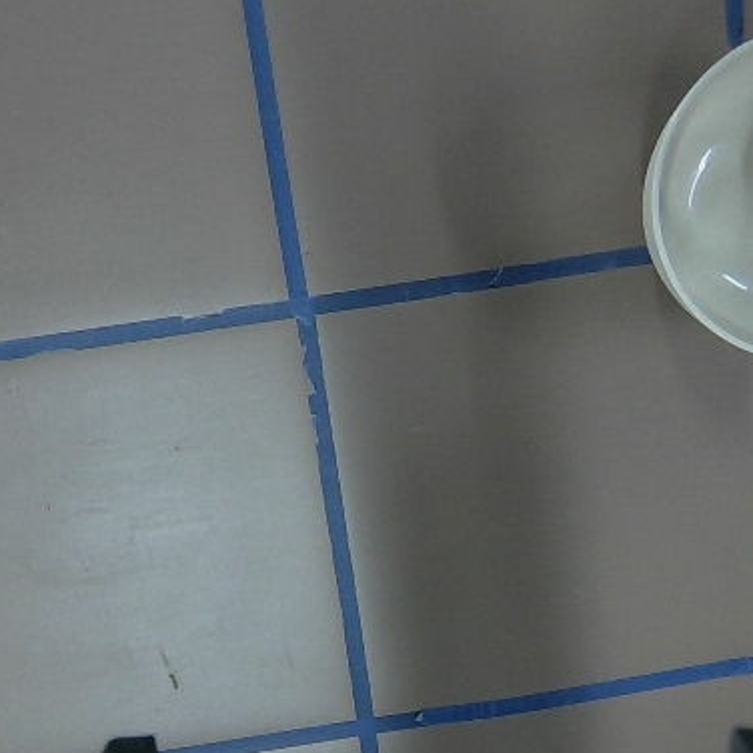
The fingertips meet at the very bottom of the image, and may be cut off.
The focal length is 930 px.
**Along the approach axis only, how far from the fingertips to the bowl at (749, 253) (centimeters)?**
Roughly 35 centimetres.

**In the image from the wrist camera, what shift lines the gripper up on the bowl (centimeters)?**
The offset is 19 centimetres to the right and 11 centimetres up.

